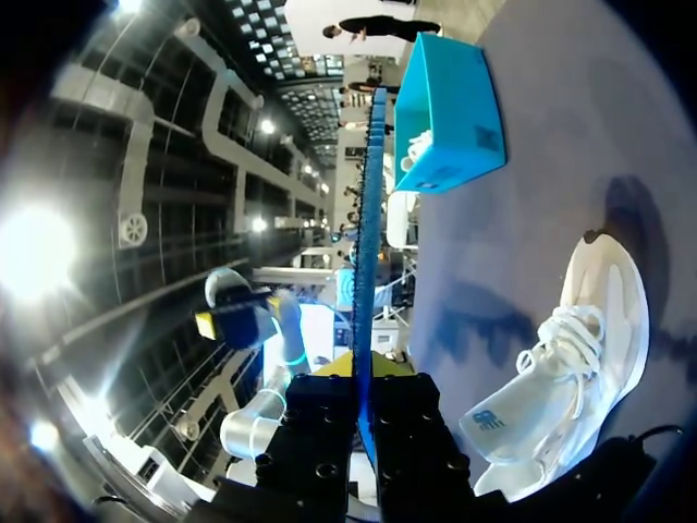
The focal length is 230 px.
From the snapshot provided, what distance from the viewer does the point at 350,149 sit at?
265.08 inches

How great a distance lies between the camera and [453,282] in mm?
559

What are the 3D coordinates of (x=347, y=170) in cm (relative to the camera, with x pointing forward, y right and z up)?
(690.7, -50.7, 313.2)

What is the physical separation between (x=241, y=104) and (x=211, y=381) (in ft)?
27.05

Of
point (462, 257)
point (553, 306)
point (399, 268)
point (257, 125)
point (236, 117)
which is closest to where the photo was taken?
point (553, 306)

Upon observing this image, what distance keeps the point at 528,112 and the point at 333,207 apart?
724.7 cm

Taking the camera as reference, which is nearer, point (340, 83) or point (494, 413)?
point (494, 413)

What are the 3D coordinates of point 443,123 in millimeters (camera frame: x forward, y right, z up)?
(294, 126, 228)

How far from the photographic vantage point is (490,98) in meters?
0.29

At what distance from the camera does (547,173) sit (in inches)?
8.49

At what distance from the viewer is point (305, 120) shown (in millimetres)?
6841

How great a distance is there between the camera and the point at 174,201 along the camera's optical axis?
373.7cm

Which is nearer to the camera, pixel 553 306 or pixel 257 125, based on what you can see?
pixel 553 306

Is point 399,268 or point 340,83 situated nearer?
point 399,268

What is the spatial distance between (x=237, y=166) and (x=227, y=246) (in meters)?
2.43

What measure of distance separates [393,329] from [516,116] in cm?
454.3

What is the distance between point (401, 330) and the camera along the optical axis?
14.561ft

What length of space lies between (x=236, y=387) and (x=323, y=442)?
8131mm

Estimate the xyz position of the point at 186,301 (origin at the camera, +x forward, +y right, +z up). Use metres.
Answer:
(4.407, -4.390, -0.829)

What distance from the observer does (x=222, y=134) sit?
461.7 cm

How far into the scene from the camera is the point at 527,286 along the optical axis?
0.901ft

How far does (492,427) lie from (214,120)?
6.90m

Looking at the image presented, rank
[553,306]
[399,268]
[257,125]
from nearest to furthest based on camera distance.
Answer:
[553,306], [399,268], [257,125]
